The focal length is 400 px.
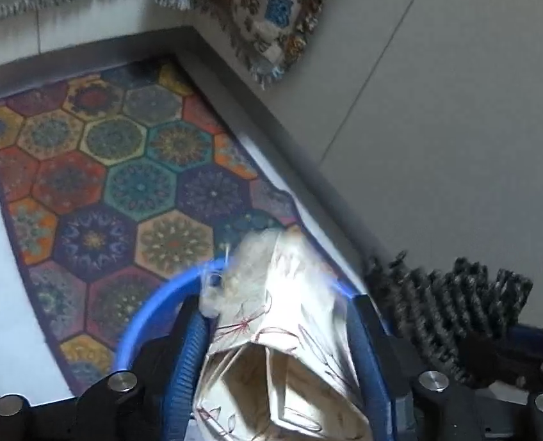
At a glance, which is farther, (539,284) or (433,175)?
(433,175)

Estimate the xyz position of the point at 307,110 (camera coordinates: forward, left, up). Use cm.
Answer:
(62.7, -5.8, 17.9)

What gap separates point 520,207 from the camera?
0.40 meters

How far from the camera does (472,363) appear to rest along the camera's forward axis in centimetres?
15.8

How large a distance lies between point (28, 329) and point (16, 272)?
0.306ft

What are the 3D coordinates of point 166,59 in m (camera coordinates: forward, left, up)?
(0.874, 0.255, 0.385)

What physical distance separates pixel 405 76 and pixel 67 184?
55.4 cm

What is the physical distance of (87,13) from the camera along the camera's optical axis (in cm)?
62.1

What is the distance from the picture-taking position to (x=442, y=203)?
0.49 meters

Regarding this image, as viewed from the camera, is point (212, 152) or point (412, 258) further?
point (212, 152)

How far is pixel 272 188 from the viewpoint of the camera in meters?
0.74

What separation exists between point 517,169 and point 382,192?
0.22 m

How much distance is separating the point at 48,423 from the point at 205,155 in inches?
27.37

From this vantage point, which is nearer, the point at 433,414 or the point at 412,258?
the point at 433,414

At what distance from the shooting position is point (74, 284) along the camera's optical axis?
52.3 centimetres

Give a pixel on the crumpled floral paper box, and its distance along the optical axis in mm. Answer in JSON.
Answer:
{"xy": [281, 377], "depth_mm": 97}

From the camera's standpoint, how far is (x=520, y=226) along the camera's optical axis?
404 millimetres

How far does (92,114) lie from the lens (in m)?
0.71
